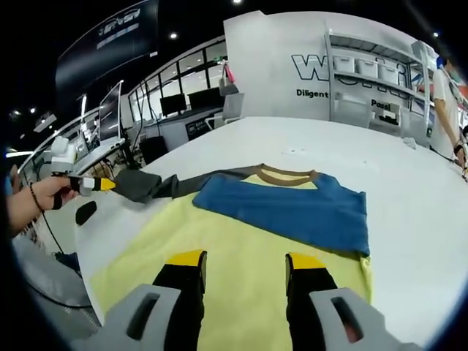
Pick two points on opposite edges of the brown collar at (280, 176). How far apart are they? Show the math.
Real span ≈ 12.4 cm
Edges: (255, 173), (313, 180)
Apparent span = √((313 − 255)² + (180 − 173)²) = 58 px
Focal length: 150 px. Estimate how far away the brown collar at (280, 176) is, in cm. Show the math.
Distance from the camera = focal length × real span ÷ apparent span = 150 × 12.4 ÷ 58 = 32.1 cm
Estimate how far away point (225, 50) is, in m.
2.591
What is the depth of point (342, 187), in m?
0.263
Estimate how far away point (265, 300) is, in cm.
12.8
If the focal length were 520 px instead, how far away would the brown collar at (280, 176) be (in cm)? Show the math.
Distance from the camera = focal length × real span ÷ apparent span = 520 × 12.4 ÷ 58 = 111.2 cm
